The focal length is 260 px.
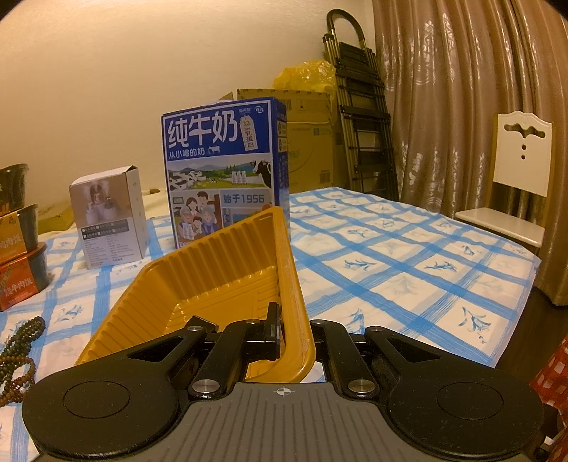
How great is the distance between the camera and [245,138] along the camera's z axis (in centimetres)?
40.9

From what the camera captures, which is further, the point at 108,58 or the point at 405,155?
the point at 405,155

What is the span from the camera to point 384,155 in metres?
1.676

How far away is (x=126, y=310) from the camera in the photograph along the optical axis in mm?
239

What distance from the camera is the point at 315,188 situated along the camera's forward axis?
1.036m

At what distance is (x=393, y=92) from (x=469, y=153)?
0.701 m

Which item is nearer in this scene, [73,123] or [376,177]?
[73,123]

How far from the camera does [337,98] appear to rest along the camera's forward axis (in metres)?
1.288

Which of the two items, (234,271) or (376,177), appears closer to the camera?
(234,271)

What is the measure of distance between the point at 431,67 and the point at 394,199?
0.988 metres

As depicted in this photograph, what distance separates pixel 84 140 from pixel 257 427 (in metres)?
1.402

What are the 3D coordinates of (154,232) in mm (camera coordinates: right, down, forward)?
(-339, -36, 643)

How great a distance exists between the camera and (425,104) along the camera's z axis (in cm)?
131.6

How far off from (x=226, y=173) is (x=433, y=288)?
0.382 meters

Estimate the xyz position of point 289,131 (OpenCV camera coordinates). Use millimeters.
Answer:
(21, -407, 887)

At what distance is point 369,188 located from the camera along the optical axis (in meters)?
1.643

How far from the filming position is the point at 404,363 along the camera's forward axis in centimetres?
6.1

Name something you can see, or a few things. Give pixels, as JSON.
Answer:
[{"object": "white chair", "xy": [514, 178]}]
